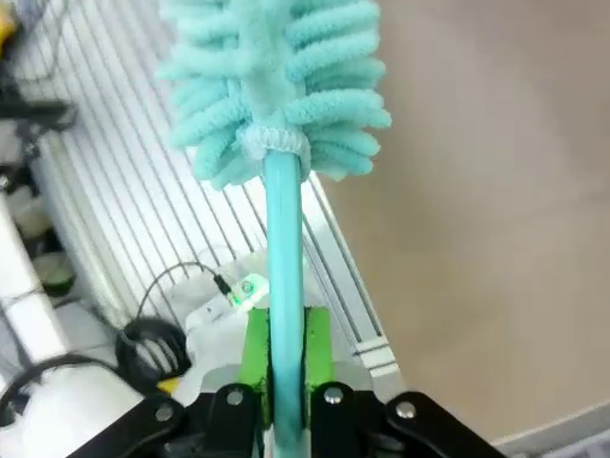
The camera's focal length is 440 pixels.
Operator: For my depth test, please say which of the spot at (x=326, y=248) and the spot at (x=439, y=190) is the farther object.
Robot: The spot at (x=326, y=248) lies farther out.
Operator: Distance, the spot at (x=345, y=65) to the spot at (x=175, y=370), in centimetres?
Robot: Roughly 65.7 centimeters in a straight line.
Operator: Estimate the camera's range to the spot at (x=147, y=220). (Unit: centimetres)
Robot: It's 63.6 centimeters away.
Operator: I'd like the distance from the camera to the spot at (x=175, y=370). (Unit: centimetres)
Robot: 67.0 centimeters or so.
